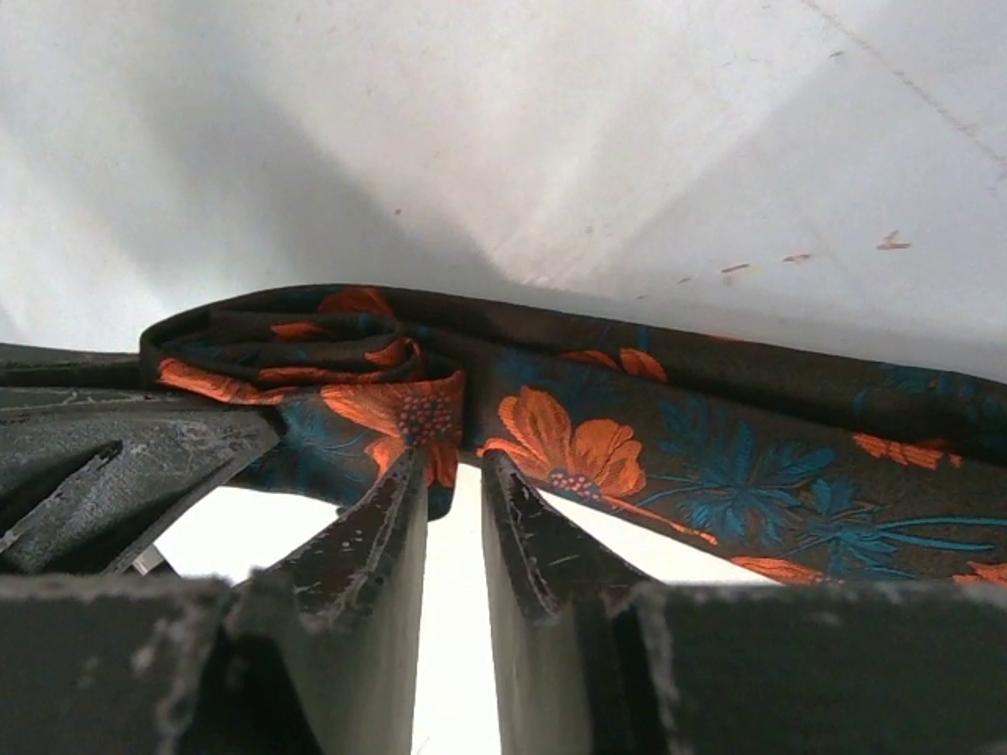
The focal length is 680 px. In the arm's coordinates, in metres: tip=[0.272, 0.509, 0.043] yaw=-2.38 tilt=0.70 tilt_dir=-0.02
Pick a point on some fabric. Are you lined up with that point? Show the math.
Fabric: at (829, 467)
Spot straight below the gripper: (470, 442)
Gap right in the image ≈ 0.071 m
Gap up in the image ≈ 0.009 m, ignoring height (the point only appears below the landing spot because of the viewpoint)
Image right, in the arm's axes = (cos(yaw), sin(yaw)) = (cos(-2.38), sin(-2.38)) = (-0.724, -0.690)
Image up, in the arm's axes = (-sin(yaw), cos(yaw)) = (0.690, -0.724)
Move = gap right × image right + gap up × image up = 0.071 × (-0.724, -0.690) + 0.009 × (0.690, -0.724) = (-0.045, -0.056) m
Target = tip + move = (0.272, 0.509) + (-0.045, -0.056) = (0.227, 0.453) m
Length of the move = √((-0.045)² + (-0.056)²) = 0.072 m
Lined up (within 0.02 m)? 0.072 ≥ 0.02, so no
